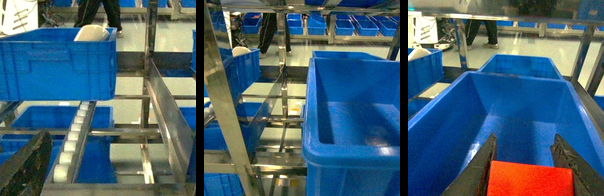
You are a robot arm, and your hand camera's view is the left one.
[request] In image terms, is the roller track at (71, 141) left of the end effector?
[reply] yep
[request] Which direction, up or down in its own view, must the hand go to point right at the roller track at (71, 141)?
[reply] down
[request] Going 20 inches along the direction the fingers point: short of the roller track at (71, 141) still?
[reply] nope
